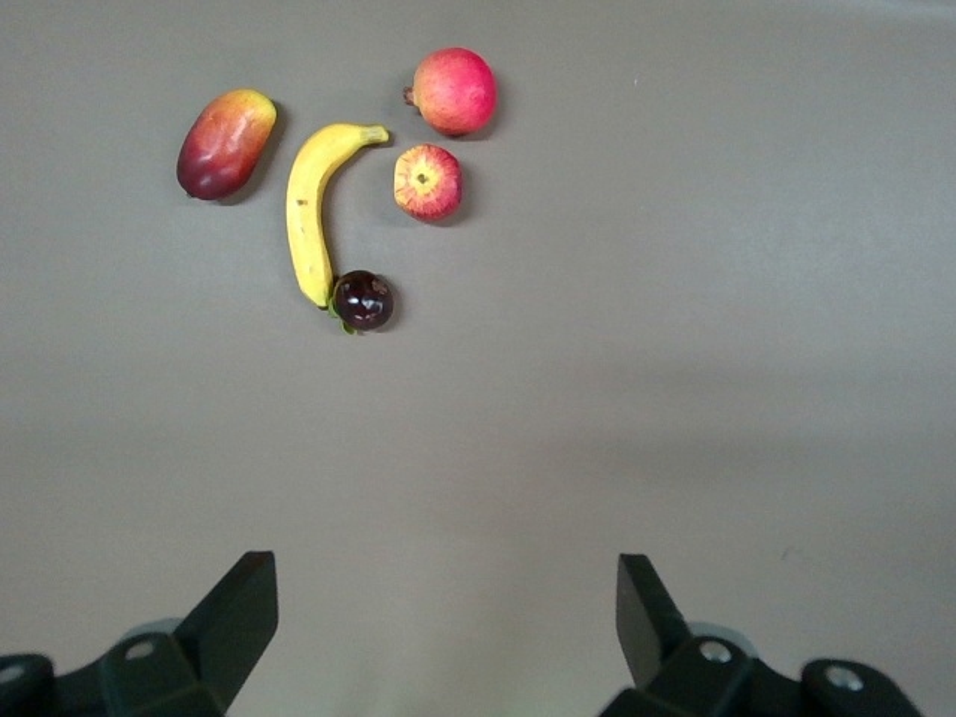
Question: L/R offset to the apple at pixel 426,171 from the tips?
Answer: left 4.3 centimeters

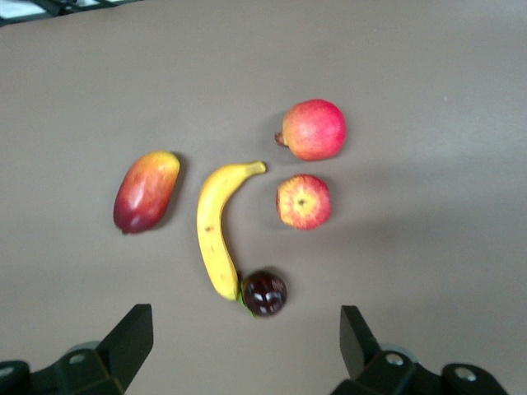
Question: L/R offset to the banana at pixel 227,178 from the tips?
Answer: left 4.0 centimeters

